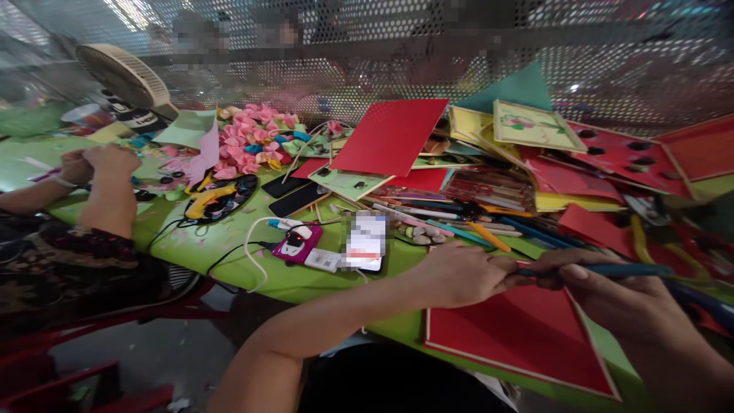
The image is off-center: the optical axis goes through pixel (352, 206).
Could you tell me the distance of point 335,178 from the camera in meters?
0.419

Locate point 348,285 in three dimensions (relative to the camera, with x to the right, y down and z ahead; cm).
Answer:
(-0.7, 17.7, 30.6)

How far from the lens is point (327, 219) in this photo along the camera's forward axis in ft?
1.318

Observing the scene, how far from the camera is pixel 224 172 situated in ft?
1.726

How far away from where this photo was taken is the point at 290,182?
49.4 cm

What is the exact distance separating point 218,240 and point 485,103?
72.6 cm

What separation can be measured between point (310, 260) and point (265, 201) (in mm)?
250

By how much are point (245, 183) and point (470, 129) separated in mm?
563

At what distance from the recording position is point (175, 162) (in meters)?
0.626

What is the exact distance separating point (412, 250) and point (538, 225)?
0.243 metres

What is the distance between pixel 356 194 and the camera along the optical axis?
0.348 metres

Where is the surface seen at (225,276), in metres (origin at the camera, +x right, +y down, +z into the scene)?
(-0.236, 0.172, 0.337)

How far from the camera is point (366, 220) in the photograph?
374mm

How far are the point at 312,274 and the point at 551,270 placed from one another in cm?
31.1

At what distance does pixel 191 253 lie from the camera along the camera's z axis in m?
0.371

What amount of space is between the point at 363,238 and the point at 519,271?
0.768ft

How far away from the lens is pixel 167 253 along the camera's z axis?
379mm

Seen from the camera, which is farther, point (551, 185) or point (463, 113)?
point (463, 113)

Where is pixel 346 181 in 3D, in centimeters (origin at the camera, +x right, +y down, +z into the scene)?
(-1.2, -7.1, 39.3)
